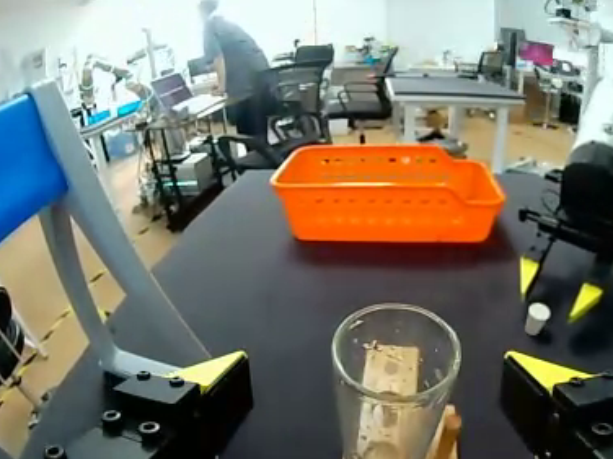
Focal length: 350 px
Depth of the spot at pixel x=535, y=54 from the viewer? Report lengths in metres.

3.647 m or so.

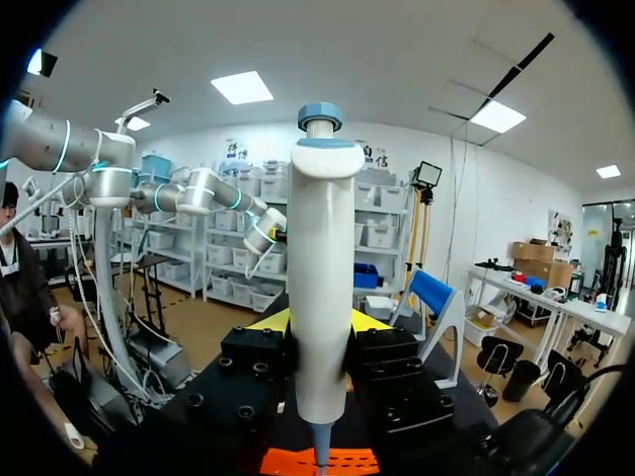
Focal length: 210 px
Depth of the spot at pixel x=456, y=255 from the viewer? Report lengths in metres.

2.519 m or so.

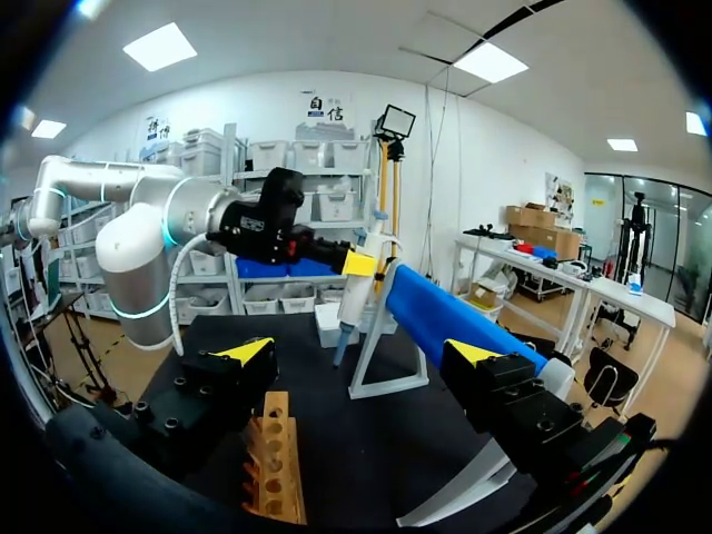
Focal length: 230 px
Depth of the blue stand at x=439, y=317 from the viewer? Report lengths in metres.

0.223 m or so.

